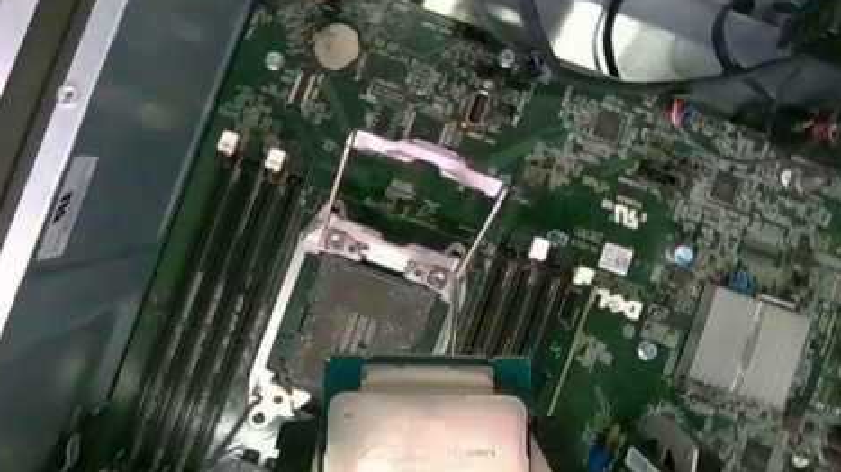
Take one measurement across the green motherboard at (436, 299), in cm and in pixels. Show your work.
Physical span: about 29.7 cm
Opposite edges: (176, 210), (824, 432)
Apparent span = sqrt((824 - 176)^2 + (432 - 210)^2) = 685 px
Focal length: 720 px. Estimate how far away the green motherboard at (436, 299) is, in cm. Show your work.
Depth = focal length * physical span / apparent span = 720 * 29.7 / 685 = 31.2 cm
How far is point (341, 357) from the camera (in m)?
0.153
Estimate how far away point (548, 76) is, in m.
0.312
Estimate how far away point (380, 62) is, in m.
0.311
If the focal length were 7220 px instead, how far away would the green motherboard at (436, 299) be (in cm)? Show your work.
Depth = focal length * physical span / apparent span = 7220 * 29.7 / 685 = 313.0 cm
